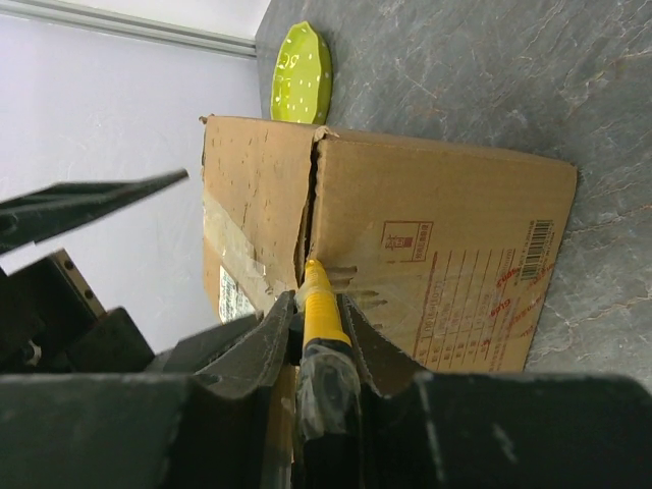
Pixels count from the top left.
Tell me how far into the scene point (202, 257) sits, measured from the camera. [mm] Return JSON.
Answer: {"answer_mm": 801}
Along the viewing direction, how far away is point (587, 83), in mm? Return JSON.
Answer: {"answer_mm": 246}
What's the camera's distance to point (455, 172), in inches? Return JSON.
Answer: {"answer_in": 7.8}
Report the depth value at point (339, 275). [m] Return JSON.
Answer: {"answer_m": 0.187}
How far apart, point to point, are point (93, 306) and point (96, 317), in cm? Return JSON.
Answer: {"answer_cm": 0.7}
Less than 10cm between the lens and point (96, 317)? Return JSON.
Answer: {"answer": false}
